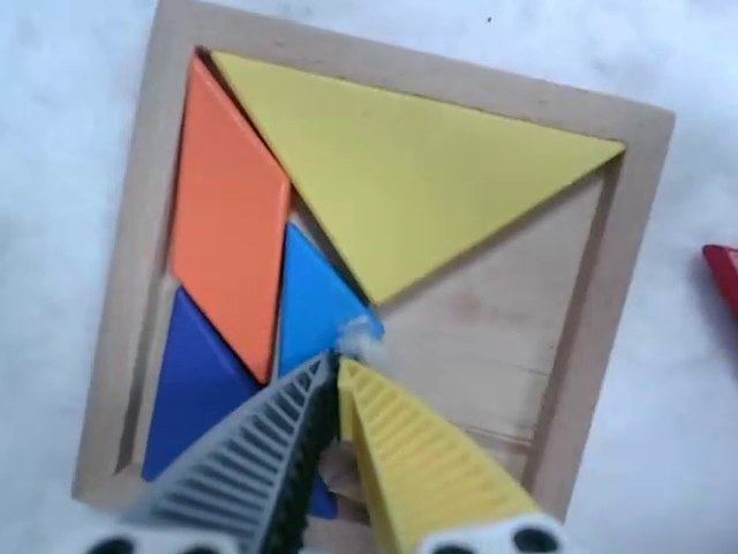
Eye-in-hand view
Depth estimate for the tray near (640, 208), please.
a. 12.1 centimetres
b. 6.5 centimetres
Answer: a
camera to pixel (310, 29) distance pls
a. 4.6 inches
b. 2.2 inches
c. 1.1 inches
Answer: a
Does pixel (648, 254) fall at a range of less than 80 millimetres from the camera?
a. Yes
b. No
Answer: b
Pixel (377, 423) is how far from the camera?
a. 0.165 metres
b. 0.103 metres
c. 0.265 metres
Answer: b
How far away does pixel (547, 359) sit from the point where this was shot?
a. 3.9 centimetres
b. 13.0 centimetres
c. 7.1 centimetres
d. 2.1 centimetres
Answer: b
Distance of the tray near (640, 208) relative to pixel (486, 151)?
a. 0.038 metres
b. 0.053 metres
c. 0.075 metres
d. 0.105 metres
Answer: a
